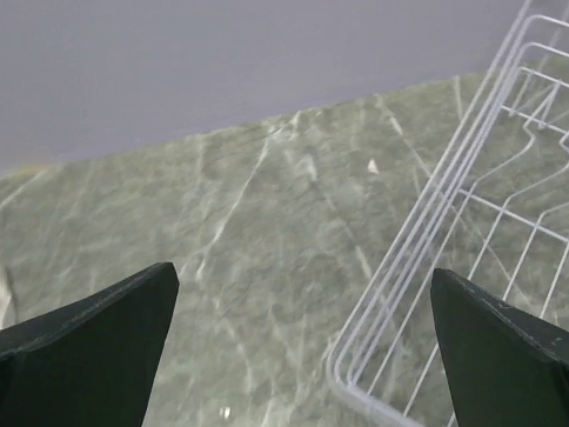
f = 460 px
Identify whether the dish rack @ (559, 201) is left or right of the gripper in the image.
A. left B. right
B. right
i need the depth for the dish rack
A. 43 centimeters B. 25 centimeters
A. 43 centimeters
